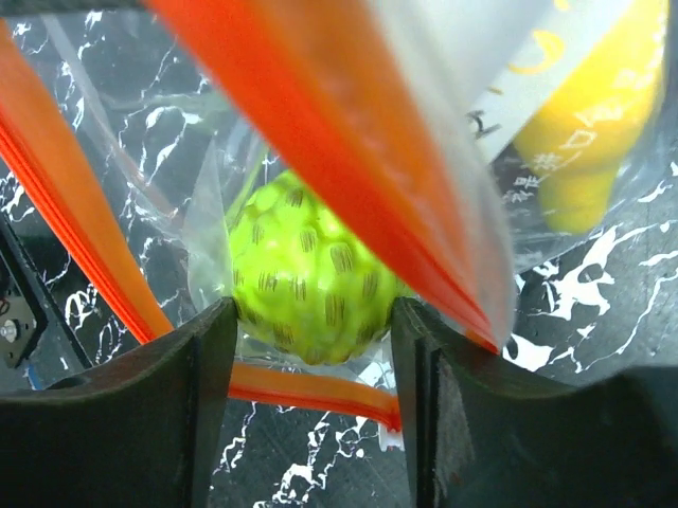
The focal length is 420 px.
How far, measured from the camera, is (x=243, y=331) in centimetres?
14.1

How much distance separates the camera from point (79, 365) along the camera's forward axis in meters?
0.325

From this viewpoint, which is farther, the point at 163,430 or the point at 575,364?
the point at 575,364

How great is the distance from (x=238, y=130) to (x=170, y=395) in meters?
0.192

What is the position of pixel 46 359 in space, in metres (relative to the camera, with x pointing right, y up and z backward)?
(-0.249, -0.086, -0.349)

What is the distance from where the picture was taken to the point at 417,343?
0.100m

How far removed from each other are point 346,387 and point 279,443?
101mm

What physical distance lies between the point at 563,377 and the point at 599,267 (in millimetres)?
46

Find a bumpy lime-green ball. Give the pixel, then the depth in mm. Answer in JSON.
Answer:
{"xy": [307, 265], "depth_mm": 120}

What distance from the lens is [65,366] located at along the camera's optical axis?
0.335m

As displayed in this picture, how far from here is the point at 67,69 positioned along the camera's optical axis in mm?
322

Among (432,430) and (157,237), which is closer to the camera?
(432,430)

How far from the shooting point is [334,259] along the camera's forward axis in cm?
12.0

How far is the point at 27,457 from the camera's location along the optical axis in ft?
0.161

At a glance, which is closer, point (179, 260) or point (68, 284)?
point (179, 260)

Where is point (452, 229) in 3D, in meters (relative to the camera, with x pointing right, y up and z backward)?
(0.026, 0.007, -0.097)

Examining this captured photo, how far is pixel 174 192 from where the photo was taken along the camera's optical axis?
269 millimetres

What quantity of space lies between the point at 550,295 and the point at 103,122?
31.3cm
